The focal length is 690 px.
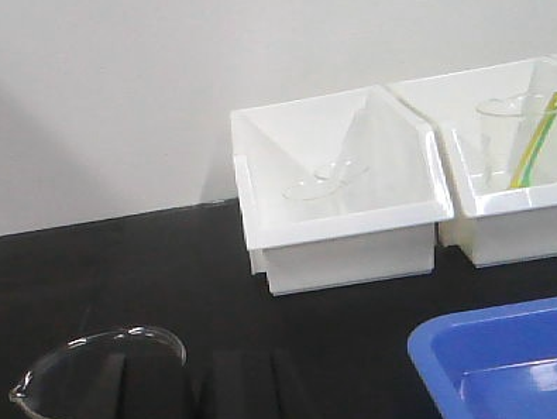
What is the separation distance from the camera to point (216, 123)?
31.07 inches

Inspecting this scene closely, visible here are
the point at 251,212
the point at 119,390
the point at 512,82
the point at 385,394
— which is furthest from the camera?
the point at 512,82

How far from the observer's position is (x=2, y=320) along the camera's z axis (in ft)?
1.949

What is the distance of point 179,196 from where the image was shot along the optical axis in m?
0.817

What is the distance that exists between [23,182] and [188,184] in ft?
0.643

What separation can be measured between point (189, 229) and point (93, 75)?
0.205m

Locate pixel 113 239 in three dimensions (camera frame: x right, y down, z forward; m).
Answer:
(-0.180, 0.033, 0.745)

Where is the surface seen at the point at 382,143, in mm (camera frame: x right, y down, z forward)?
(94, -60, 651)

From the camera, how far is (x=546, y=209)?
54.2 cm

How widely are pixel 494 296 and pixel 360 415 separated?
0.538 feet

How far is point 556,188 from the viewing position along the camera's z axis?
53.1 cm

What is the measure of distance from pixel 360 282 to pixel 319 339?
3.36 inches

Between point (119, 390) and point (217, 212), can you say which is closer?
point (119, 390)

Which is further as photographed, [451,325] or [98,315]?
[98,315]

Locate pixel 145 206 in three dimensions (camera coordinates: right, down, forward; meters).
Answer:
(-0.158, -0.003, 0.818)

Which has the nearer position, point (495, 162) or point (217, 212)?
point (495, 162)

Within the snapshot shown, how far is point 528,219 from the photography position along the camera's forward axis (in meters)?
0.548

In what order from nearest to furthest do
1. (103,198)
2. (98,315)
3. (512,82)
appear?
(98,315), (512,82), (103,198)

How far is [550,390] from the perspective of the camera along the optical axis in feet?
1.356

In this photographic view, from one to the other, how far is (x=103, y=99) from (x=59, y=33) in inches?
3.33

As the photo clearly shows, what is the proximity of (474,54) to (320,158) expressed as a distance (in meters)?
0.204

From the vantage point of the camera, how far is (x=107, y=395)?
9.6 cm

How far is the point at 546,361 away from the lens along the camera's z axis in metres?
0.435
